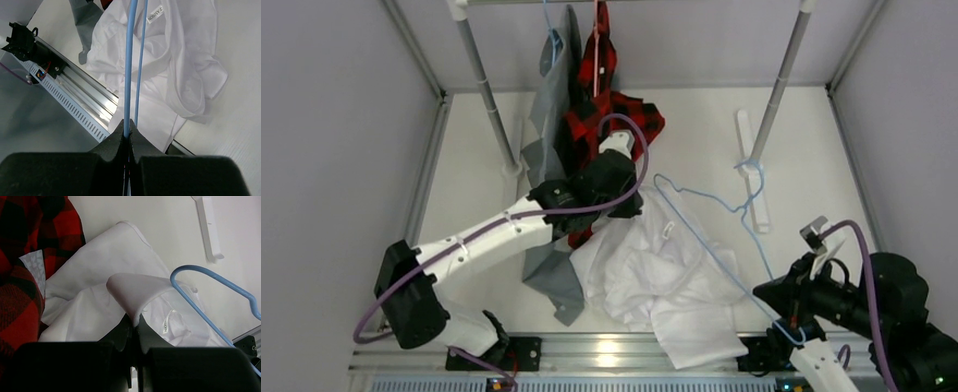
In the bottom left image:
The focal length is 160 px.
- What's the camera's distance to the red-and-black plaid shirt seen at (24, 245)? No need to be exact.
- 0.20 m
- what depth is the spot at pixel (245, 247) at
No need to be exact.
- 0.45 m
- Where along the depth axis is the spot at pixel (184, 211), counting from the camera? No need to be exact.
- 0.37 m
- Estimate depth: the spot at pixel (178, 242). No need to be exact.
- 0.37 m
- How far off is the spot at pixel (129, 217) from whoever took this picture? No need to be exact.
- 0.33 m
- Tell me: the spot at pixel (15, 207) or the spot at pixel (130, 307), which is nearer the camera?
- The spot at pixel (130, 307)
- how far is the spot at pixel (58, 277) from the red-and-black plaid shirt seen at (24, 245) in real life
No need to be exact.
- 0.06 m
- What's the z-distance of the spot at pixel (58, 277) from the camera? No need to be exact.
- 0.25 m
